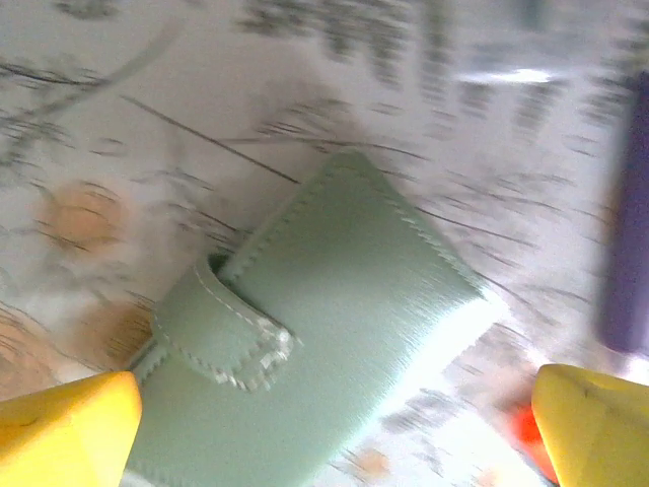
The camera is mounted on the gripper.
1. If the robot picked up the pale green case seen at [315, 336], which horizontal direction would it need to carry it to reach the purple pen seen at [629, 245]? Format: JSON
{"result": "right"}
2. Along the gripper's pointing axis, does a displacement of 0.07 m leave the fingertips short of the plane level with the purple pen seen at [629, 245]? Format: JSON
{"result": false}
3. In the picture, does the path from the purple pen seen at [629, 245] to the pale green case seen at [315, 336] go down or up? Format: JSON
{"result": "down"}
